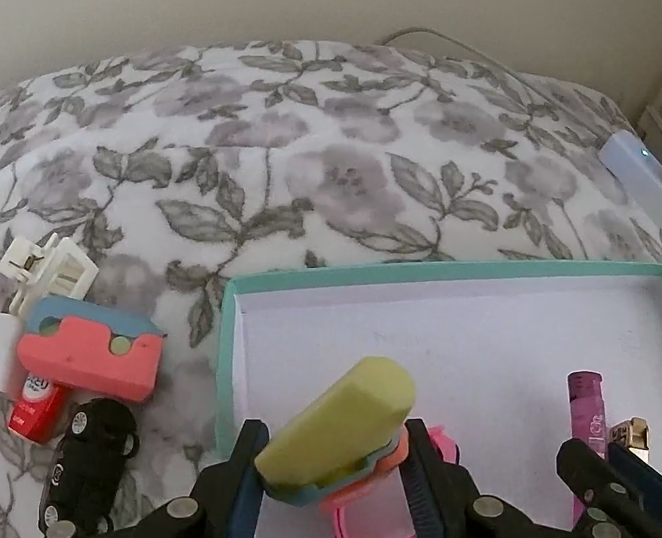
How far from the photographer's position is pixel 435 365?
194mm

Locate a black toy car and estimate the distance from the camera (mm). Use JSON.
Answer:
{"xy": [89, 472], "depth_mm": 134}

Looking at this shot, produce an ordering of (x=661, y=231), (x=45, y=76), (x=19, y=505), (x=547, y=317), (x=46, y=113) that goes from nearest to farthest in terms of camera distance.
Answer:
(x=19, y=505)
(x=547, y=317)
(x=661, y=231)
(x=46, y=113)
(x=45, y=76)

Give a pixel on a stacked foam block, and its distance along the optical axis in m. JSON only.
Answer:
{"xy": [339, 425], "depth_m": 0.081}

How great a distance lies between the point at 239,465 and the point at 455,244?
0.629 ft

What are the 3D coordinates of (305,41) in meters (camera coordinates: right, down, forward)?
(-0.026, -0.233, 0.370)

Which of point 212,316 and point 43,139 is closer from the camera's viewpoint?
point 212,316

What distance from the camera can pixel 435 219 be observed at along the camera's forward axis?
0.822ft

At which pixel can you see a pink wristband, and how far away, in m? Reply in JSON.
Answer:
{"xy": [379, 529], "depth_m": 0.151}

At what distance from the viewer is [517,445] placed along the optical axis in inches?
6.85

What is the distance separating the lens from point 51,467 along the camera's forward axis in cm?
15.2

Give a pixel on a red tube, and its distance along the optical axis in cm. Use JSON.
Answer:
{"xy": [35, 412], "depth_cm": 15.1}

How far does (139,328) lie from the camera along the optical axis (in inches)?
7.03

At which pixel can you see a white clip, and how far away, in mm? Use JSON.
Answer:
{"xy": [49, 272], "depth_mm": 176}

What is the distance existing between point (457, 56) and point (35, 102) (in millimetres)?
449

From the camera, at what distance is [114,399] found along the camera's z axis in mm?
167

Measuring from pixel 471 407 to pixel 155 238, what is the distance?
19.9cm

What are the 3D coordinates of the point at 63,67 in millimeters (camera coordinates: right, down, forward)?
(-313, -254, 369)

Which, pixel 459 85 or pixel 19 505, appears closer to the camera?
pixel 19 505

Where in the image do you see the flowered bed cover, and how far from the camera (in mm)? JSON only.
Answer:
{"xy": [265, 149], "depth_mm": 269}

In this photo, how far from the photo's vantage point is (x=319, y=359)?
19.3cm

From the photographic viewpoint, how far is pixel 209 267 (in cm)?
22.0

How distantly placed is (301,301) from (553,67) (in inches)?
17.36
